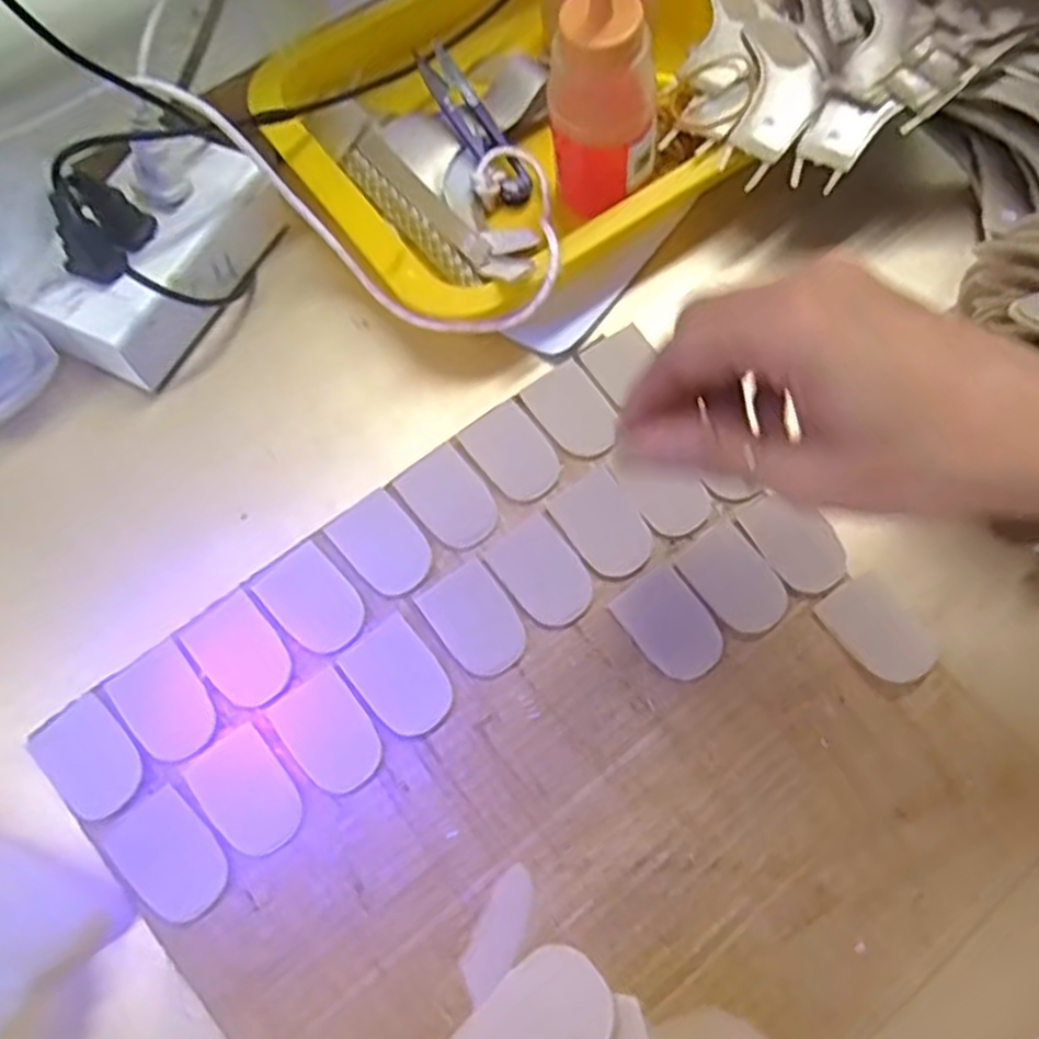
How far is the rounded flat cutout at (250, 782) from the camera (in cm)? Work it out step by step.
Edge pixels: (211, 746), (281, 847)
True size ~ 4.9 cm
Size in the image = sqrt((281 - 211)**2 + (847 - 746)**2) = 123 px
Focal length ~ 850 px
Depth = focal length * true size / size in the image = 850 * 4.9 / 123 = 33.9 cm
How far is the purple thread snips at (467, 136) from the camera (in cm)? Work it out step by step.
Edge pixels: (426, 57), (523, 204)
True size ~ 9.4 cm
Size in the image = sqrt((523 - 426)**2 + (204 - 57)**2) = 176 px
Depth = focal length * true size / size in the image = 850 * 9.4 / 176 = 45.4 cm
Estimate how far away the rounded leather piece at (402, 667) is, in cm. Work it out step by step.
Edge pixels: (365, 633), (438, 726)
True size ~ 4.9 cm
Size in the image = sqrt((438 - 365)**2 + (726 - 633)**2) = 118 px
Depth = focal length * true size / size in the image = 850 * 4.9 / 118 = 35.3 cm
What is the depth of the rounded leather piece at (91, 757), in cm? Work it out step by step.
Edge pixels: (56, 715), (124, 806)
True size ~ 4.6 cm
Size in the image = sqrt((124 - 56)**2 + (806 - 715)**2) = 114 px
Depth = focal length * true size / size in the image = 850 * 4.6 / 114 = 34.3 cm
